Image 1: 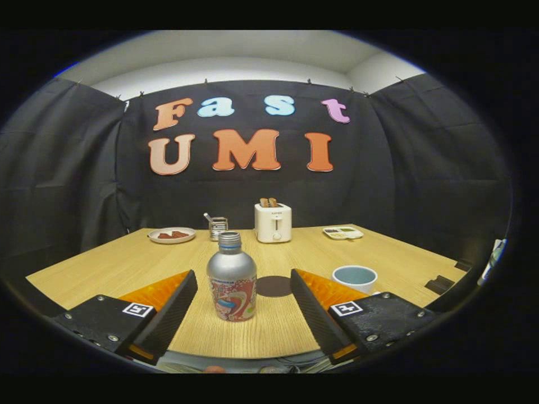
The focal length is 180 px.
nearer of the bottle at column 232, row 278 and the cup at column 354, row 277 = The bottle
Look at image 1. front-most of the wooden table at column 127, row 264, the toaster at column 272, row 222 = The wooden table
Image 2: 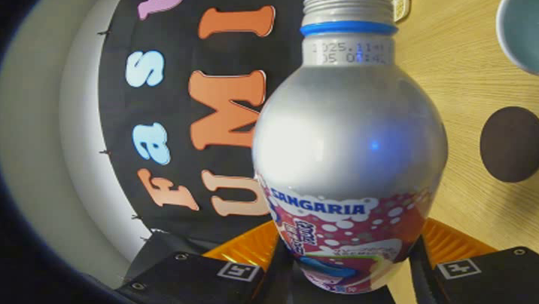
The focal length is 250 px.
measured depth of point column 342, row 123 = 6.3 cm
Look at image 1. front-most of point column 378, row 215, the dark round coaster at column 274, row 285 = The dark round coaster at column 274, row 285
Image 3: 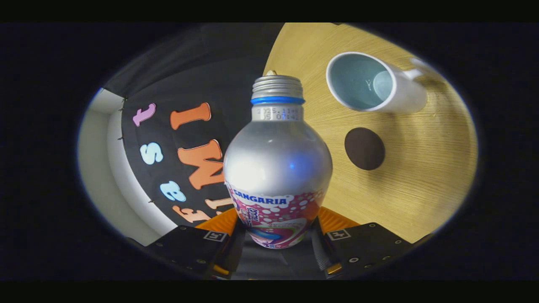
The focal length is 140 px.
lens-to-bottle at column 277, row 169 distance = 6.6 cm
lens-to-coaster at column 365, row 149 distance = 18.2 cm
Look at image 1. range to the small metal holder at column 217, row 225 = 66.2 cm
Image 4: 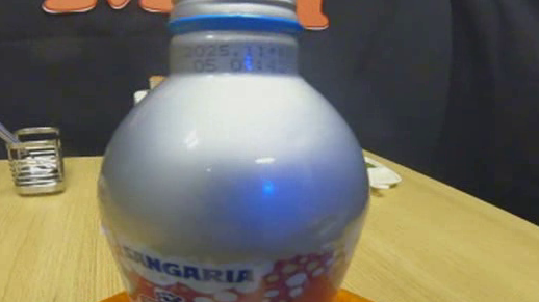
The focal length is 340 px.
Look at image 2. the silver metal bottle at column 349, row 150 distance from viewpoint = 6.3 cm
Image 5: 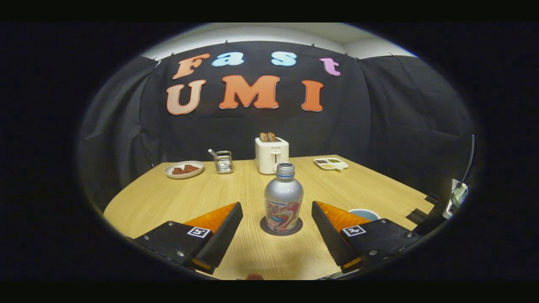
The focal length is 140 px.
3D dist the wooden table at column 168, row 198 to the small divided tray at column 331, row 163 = 70.4 cm
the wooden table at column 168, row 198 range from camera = 31.9 cm
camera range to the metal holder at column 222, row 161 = 51.7 cm
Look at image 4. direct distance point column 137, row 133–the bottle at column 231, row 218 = 3.1 cm
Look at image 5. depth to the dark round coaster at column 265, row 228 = 25.1 cm
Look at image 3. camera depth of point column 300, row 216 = 8.2 cm
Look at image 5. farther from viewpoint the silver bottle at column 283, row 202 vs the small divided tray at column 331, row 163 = The small divided tray
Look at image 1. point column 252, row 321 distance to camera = 22.0 cm
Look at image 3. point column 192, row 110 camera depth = 58.3 cm
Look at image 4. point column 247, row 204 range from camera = 6.6 cm
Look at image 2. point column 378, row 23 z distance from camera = 6.0 cm
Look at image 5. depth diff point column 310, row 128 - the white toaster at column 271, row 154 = 27.9 cm
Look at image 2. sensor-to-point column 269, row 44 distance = 63.7 cm
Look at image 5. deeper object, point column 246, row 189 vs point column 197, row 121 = Point column 197, row 121
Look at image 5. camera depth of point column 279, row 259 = 16.9 cm
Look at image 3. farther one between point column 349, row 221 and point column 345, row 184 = Point column 345, row 184
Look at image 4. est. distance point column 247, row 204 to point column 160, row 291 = 3.6 cm
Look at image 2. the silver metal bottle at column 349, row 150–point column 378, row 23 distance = 4.6 cm
